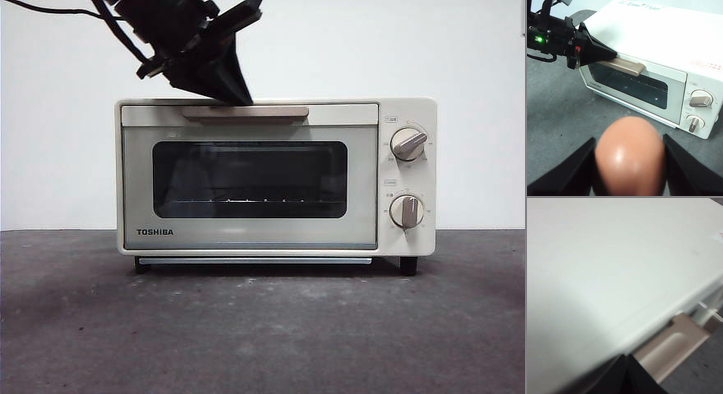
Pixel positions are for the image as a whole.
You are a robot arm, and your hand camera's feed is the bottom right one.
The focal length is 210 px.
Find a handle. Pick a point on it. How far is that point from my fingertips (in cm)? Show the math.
Where the fingertips would meet: at (628, 360), depth ≈ 12.3 cm
Handle: at (672, 348), depth ≈ 13.6 cm
Ahead = object depth − fingertip depth = 13.6 − 12.3 = 1.3 cm
Right of the fingertips ≈ 2.8 cm
Down from the fingertips ≈ -0.4 cm
Distance = √(ahead² + right² + down²) = √(1.3² + 2.8² + (-0.4)²) = 3.1 cm
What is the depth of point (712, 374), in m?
0.333
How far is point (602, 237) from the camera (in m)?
0.174
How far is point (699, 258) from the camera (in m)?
0.172
